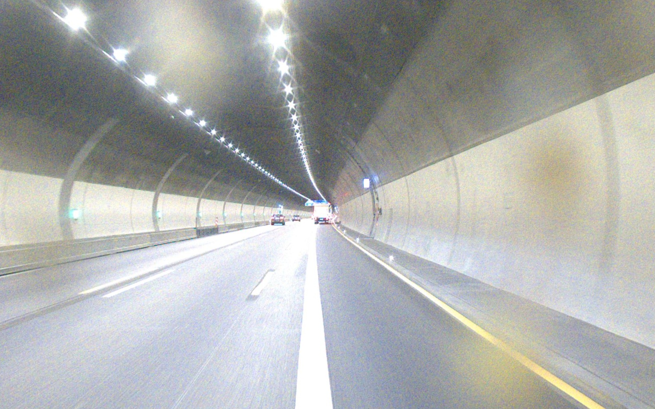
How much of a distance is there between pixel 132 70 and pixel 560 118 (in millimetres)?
23186

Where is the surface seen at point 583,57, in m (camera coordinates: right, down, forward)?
(3.51, -1.92, 9.57)

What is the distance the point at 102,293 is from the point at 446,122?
10.1 m

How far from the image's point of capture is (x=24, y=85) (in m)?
25.2

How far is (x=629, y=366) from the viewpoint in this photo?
22.5 ft

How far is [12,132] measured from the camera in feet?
88.5

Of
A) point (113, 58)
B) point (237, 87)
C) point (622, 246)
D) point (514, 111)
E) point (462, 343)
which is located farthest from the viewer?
point (237, 87)

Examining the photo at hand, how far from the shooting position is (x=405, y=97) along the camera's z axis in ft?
69.9

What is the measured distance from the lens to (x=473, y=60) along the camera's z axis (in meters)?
13.9

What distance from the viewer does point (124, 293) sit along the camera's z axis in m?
13.0

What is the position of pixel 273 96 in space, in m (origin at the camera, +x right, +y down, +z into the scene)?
(-3.12, -5.92, 40.08)

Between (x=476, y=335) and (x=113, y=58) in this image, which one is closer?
(x=476, y=335)

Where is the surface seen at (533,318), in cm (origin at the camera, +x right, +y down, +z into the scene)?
(297, 157, 1002)

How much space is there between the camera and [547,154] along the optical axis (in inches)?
470

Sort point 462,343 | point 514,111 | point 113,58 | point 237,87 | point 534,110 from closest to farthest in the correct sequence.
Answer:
point 462,343 → point 534,110 → point 514,111 → point 113,58 → point 237,87

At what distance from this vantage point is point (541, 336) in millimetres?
8611

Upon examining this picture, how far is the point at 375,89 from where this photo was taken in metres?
23.8

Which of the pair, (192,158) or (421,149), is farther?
(192,158)

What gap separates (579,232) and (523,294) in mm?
2118

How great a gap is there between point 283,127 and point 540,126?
43300 mm

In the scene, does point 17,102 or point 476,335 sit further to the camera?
point 17,102

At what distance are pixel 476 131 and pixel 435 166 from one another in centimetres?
623

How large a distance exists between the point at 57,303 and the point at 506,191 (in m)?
8.97
